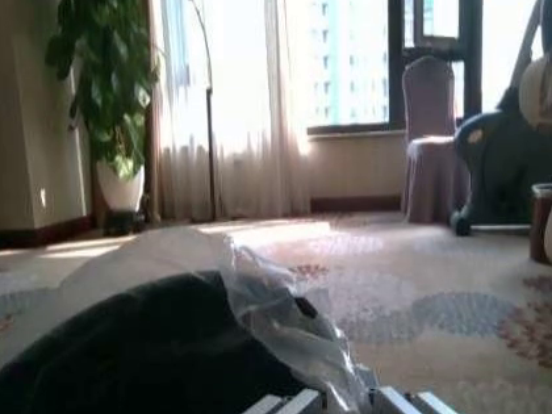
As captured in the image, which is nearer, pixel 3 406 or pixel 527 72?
pixel 3 406

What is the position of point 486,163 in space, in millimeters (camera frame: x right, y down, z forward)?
(1245, -194, 2444)

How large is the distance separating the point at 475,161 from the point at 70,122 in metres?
2.844

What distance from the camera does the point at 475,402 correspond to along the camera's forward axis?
2.960 ft

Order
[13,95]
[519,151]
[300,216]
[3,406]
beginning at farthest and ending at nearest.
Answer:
[300,216] → [13,95] → [519,151] → [3,406]

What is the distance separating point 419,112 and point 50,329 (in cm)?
330.2

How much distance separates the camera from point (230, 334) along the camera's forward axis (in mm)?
225

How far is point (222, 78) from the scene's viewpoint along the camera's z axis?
11.807 feet

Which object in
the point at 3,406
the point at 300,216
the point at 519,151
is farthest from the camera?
the point at 300,216

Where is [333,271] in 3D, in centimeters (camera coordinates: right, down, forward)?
(26.2, 22.1, 192.9)

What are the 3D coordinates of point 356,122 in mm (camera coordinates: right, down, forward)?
(683, -527, 3594)

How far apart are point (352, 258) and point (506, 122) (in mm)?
1143

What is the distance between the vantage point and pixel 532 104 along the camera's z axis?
1466 millimetres

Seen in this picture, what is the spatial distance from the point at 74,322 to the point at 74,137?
11.508 feet

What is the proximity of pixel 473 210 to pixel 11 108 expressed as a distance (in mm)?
2987

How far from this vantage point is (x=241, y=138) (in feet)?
11.761

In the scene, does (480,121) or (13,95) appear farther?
(13,95)

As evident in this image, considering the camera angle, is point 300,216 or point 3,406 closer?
point 3,406

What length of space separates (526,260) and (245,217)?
224.3cm

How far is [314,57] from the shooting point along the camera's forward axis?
3.597m

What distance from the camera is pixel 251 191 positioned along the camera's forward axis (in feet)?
11.747

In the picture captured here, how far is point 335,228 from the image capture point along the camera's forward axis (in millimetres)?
2880

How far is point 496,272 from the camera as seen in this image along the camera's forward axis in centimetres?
171.4
